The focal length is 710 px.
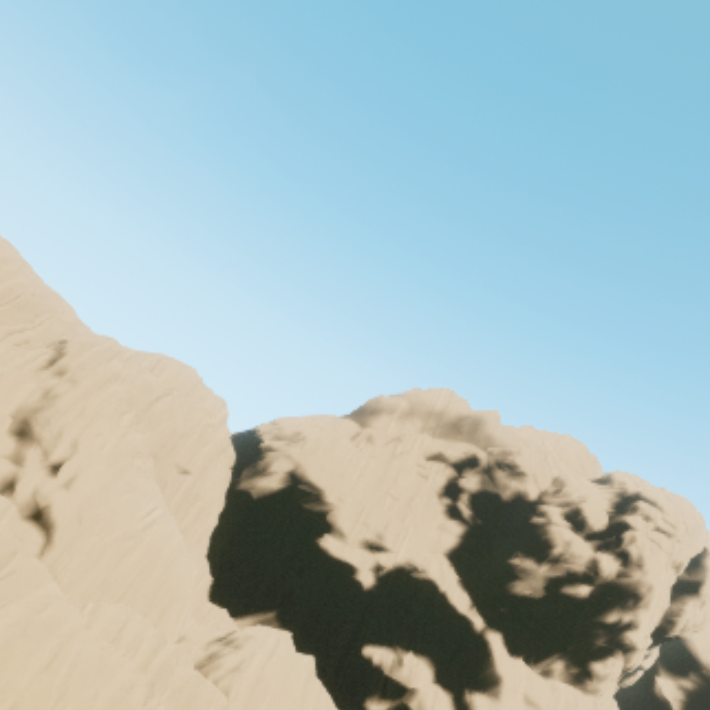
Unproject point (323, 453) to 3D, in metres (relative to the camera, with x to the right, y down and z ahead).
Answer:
(-2.35, 8.11, 61.79)

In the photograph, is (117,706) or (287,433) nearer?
(117,706)

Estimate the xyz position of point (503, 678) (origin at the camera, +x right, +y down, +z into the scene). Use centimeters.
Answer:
(1071, 2233, 5133)

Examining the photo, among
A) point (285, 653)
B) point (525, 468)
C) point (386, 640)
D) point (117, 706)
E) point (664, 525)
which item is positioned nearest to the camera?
point (117, 706)

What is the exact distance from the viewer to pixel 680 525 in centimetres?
5776

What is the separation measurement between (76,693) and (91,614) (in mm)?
7094

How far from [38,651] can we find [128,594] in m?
13.1

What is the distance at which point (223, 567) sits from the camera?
191 ft

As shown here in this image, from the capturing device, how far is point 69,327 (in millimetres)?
51372

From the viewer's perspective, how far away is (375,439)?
6748 centimetres

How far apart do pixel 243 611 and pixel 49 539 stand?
22953 millimetres

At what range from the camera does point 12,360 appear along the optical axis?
42.5 meters

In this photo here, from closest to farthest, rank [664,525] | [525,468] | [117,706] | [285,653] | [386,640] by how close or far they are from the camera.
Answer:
1. [117,706]
2. [285,653]
3. [386,640]
4. [664,525]
5. [525,468]

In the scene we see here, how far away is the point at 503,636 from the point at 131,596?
28272 mm

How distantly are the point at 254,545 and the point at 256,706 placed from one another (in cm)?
1832

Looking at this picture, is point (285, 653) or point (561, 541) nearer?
point (285, 653)

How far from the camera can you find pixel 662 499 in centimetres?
5926

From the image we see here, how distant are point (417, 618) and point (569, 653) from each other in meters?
11.5

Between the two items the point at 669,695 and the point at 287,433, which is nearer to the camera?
the point at 287,433

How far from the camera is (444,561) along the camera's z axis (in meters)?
57.7

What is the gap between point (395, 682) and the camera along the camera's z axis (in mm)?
51866

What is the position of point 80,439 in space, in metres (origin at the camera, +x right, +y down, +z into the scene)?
(-14.75, 4.44, 41.07)

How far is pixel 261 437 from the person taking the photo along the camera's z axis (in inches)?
2511
